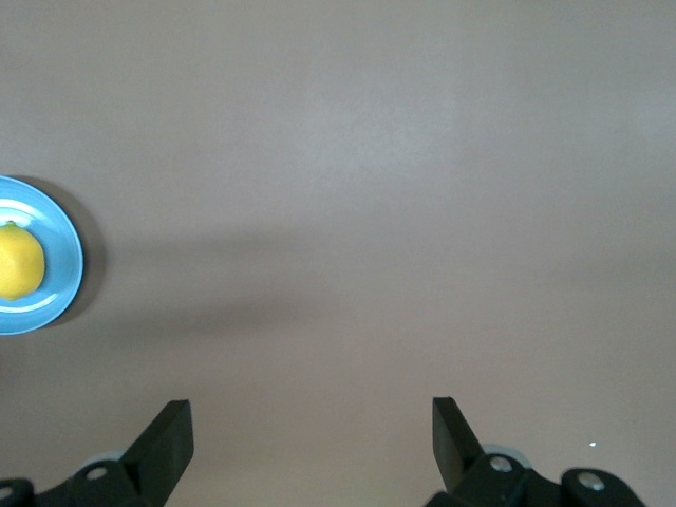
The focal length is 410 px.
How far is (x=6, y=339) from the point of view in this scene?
533mm

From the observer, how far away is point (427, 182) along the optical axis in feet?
1.80

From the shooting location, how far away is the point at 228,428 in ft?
1.92

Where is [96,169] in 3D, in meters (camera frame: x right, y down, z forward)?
(-0.305, -0.107, 0.507)

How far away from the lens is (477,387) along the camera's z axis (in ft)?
2.01

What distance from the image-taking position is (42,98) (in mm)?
487

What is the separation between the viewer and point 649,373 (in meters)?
0.64

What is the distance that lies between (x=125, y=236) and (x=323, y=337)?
29.5 cm

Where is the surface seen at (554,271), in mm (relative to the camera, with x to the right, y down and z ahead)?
(310, 24, 591)

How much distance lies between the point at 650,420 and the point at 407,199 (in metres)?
0.54

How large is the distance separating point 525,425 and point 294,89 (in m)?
0.60

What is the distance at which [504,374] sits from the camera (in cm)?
61.3

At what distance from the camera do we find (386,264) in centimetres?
56.5

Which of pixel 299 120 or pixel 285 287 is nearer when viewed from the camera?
pixel 299 120

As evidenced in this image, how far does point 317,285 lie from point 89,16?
426 mm

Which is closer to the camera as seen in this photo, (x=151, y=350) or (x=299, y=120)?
(x=299, y=120)

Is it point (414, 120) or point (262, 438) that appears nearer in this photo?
point (414, 120)
